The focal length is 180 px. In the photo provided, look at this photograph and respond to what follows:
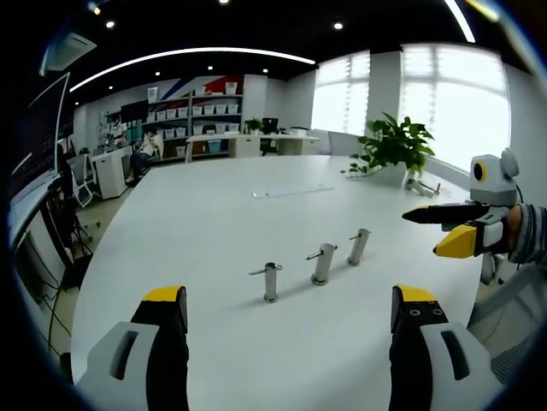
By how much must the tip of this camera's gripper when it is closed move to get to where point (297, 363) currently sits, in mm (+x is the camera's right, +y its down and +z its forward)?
(10, 105, 26)

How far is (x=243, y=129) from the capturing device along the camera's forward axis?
471.8 centimetres

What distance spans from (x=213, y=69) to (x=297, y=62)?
2445 mm

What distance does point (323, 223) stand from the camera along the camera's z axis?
41.1 cm

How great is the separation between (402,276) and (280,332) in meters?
0.230

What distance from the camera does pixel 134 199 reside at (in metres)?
0.448

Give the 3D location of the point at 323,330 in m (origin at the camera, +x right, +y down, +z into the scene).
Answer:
(0.047, 0.146, 0.181)

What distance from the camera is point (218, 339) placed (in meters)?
0.158

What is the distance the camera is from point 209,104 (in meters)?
4.096

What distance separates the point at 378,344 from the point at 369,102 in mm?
3294

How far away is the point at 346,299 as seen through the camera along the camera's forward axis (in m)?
0.225

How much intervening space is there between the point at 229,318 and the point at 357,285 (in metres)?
0.192

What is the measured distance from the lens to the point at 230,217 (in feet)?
1.343

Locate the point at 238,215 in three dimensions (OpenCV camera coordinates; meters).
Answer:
(-0.111, 0.012, 0.422)

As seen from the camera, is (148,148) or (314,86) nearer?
(148,148)

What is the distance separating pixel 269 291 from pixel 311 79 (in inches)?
200.19

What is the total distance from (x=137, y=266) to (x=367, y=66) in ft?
12.812

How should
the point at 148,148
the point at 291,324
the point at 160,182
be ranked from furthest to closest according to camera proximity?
the point at 148,148
the point at 160,182
the point at 291,324

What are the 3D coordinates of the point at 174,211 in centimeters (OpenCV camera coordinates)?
(-28.5, 0.5, 40.9)

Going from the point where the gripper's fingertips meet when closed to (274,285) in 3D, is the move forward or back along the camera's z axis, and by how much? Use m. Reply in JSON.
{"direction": "forward", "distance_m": 0.092}

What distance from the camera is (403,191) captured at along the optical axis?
0.721 metres

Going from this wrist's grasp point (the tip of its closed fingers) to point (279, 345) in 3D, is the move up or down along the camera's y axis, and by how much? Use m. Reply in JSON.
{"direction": "down", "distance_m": 0.093}

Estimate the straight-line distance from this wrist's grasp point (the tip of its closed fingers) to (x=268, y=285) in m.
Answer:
0.098

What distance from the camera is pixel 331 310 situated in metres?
0.209

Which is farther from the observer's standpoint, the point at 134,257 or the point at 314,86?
the point at 314,86

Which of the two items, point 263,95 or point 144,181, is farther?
point 263,95

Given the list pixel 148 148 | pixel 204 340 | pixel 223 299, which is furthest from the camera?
pixel 148 148
